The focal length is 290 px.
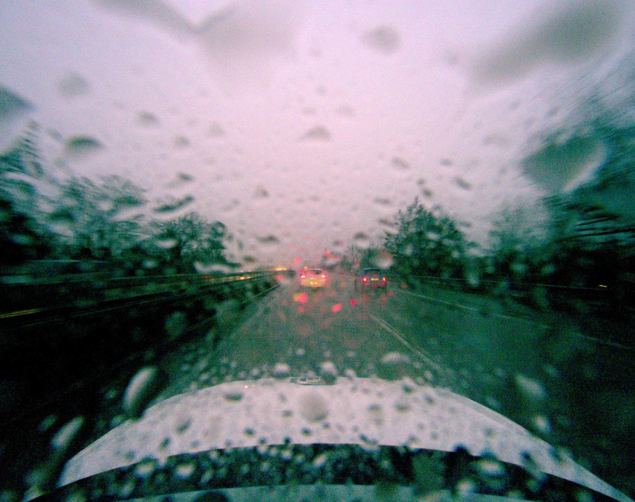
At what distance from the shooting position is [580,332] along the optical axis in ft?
22.0

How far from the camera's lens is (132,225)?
28.2 meters

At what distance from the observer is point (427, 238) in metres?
33.1

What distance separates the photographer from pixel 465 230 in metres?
31.4

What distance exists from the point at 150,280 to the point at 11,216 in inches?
734

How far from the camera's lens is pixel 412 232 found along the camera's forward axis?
38.7 metres

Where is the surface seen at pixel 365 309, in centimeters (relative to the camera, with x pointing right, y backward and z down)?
(285, -1734, 347)

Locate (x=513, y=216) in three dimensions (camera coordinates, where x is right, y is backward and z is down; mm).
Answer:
(16243, -24910, -2731)

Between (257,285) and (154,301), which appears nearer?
(154,301)

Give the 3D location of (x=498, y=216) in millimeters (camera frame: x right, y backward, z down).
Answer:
(14811, -24620, -2771)

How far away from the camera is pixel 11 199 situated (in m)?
17.9

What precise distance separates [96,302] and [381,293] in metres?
14.2

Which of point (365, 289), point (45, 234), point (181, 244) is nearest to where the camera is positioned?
point (365, 289)

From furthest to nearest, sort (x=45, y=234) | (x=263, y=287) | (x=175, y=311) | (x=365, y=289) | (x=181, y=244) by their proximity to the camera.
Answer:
(x=181, y=244)
(x=45, y=234)
(x=263, y=287)
(x=365, y=289)
(x=175, y=311)

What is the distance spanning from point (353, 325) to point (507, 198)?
2404 cm

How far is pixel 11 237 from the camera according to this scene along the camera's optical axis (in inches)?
773

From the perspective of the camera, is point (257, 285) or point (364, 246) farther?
point (257, 285)

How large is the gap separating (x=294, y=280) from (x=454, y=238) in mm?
28247

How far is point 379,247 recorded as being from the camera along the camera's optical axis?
57.6 ft

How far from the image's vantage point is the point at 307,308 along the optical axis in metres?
18.0

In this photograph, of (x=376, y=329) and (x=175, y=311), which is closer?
(x=376, y=329)

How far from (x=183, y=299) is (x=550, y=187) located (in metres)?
15.3

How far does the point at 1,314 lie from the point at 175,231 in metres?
43.3
